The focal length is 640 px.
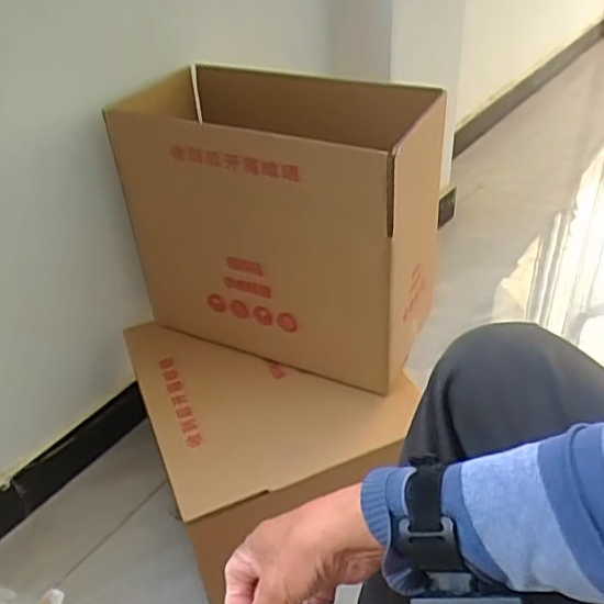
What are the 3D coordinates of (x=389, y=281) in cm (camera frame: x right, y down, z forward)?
(9.9, -2.3, 72.9)

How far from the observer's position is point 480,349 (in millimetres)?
456

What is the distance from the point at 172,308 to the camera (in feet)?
2.95

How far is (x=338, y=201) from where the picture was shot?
66.4cm

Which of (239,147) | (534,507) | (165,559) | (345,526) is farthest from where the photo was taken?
(165,559)

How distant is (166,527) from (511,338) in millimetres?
659

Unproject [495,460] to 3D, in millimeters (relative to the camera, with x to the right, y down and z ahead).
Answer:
(114, 94, 380)

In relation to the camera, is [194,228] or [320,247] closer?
[320,247]

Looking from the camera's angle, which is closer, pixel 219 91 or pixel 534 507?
pixel 534 507

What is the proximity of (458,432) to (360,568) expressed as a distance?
0.11 metres

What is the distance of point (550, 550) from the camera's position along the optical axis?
344 millimetres

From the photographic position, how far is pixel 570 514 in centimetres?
33.6

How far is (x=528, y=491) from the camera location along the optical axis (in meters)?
0.35

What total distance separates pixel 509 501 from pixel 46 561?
0.73 m

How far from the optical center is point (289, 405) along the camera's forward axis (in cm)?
82.7

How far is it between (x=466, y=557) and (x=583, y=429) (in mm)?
100

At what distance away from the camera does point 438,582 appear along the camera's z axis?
1.292 feet

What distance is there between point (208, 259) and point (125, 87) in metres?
0.87

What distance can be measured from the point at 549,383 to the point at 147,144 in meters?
0.52

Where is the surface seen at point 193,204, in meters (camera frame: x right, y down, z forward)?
(-0.130, -0.117, 0.773)

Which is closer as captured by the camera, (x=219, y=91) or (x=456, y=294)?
(x=219, y=91)

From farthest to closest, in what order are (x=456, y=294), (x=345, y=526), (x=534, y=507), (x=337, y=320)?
(x=456, y=294), (x=337, y=320), (x=345, y=526), (x=534, y=507)

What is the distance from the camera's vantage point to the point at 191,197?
30.23 inches
